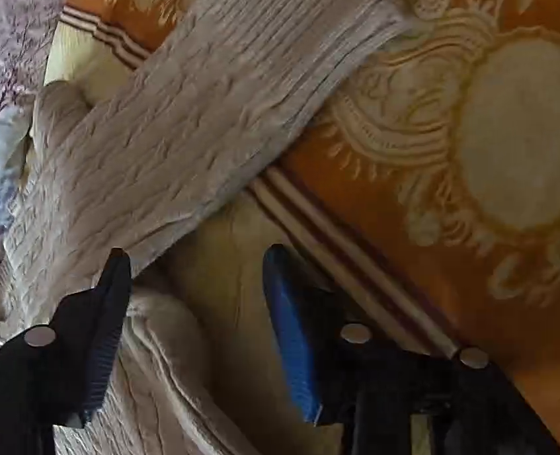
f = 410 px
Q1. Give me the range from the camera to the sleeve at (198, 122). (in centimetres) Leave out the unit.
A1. 14.2

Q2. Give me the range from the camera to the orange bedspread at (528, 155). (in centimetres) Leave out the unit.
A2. 8.0

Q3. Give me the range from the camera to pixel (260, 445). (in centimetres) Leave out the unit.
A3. 13.2

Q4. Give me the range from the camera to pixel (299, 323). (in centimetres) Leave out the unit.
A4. 9.0

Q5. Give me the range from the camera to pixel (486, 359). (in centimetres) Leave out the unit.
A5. 7.9

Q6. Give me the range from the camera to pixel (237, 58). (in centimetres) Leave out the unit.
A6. 13.3

